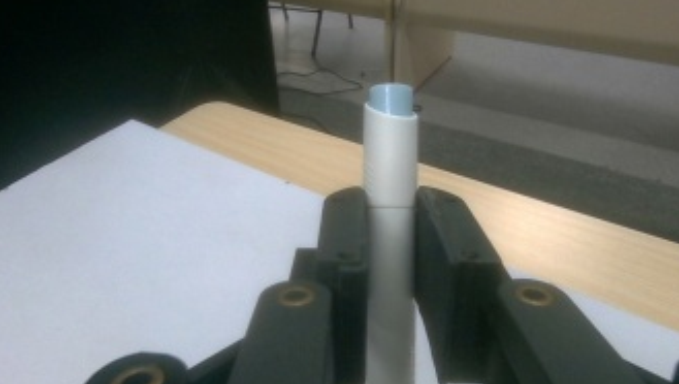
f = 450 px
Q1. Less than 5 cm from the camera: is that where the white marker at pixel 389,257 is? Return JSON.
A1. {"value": false}

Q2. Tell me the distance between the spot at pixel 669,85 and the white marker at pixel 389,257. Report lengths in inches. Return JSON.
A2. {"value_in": 89.6}

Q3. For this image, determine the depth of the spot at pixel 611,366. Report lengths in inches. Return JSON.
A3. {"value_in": 2.1}

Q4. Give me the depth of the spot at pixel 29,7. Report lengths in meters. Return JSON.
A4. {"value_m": 0.799}

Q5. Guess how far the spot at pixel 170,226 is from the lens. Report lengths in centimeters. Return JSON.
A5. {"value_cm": 32.1}

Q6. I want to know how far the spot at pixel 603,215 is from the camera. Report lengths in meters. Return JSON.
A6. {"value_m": 1.274}

